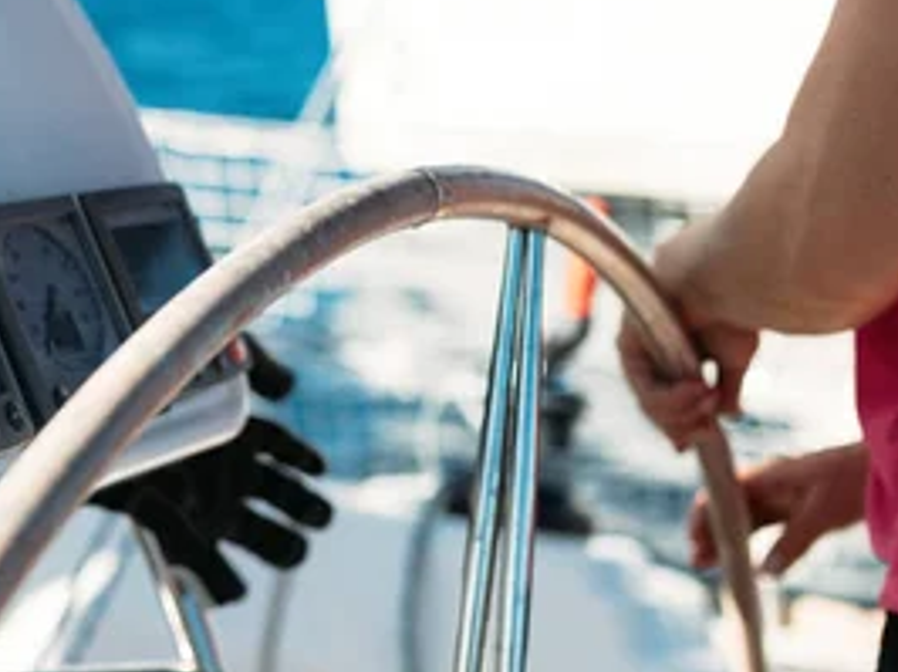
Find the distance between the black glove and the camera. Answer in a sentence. It's 6.0 feet away.
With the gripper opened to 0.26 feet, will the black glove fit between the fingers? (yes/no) no
